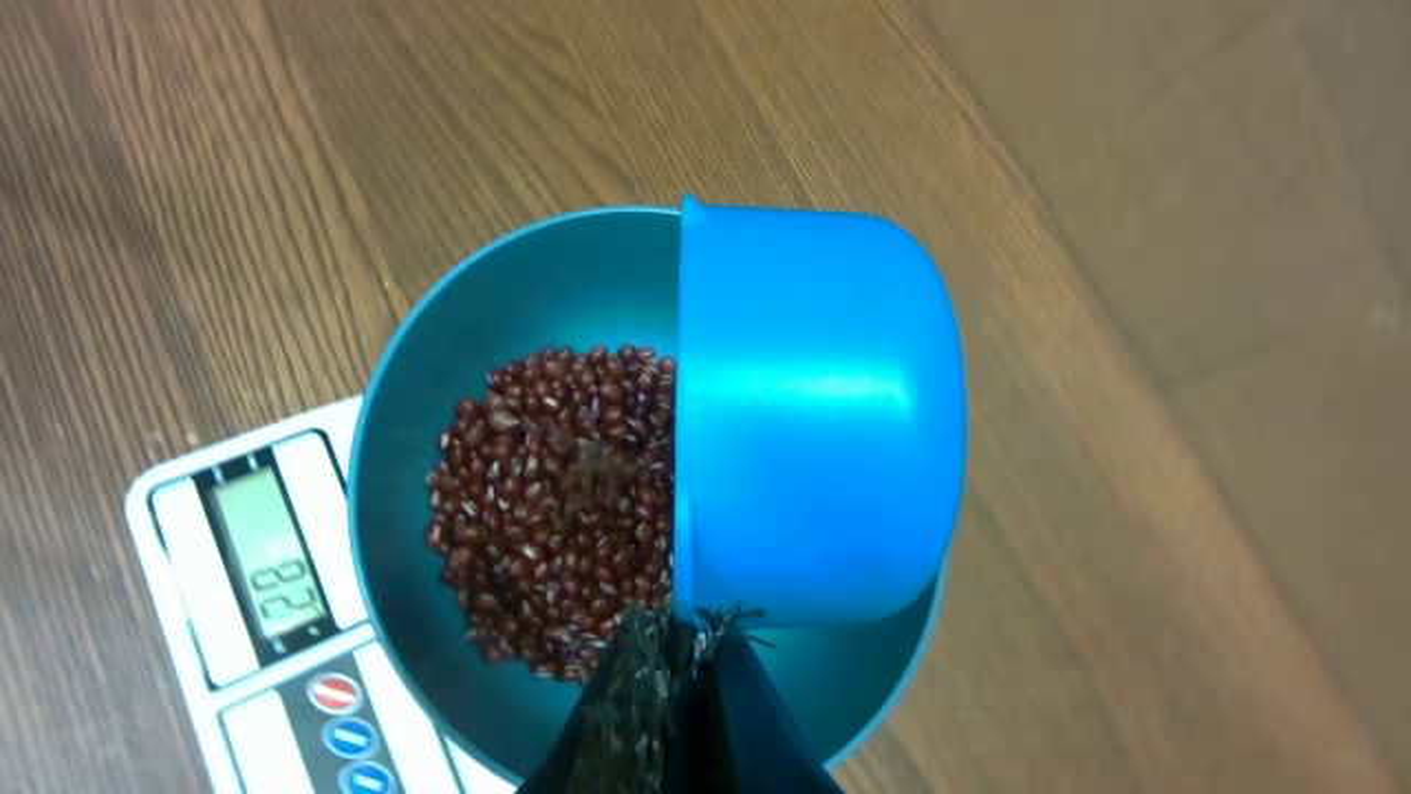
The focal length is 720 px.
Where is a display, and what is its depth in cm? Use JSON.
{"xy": [276, 572], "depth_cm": 22.9}
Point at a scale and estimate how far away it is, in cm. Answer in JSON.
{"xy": [311, 724], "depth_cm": 21.8}
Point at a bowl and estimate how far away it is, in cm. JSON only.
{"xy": [569, 283], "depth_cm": 23.3}
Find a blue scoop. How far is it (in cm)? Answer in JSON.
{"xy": [821, 373], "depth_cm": 11.0}
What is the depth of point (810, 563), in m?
0.114
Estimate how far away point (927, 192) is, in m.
0.410
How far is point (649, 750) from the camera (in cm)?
6.0
